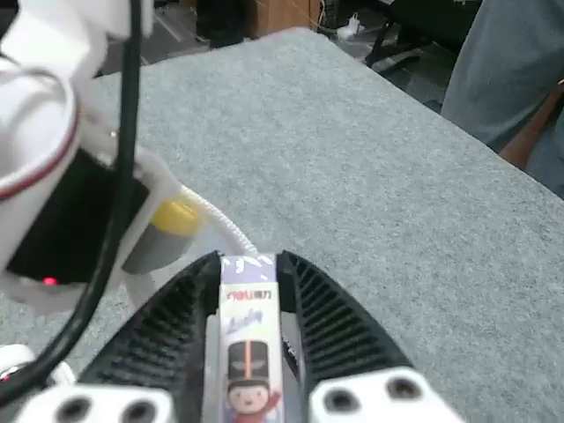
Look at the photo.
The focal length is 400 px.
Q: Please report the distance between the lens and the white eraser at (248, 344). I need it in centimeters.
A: It's roughly 12cm from the lens.
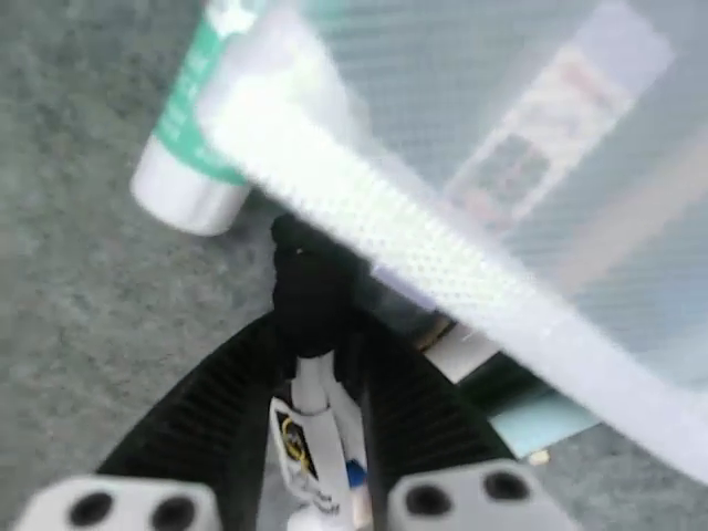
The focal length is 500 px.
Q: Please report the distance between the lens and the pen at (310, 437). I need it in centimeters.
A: It's roughly 13cm from the lens.
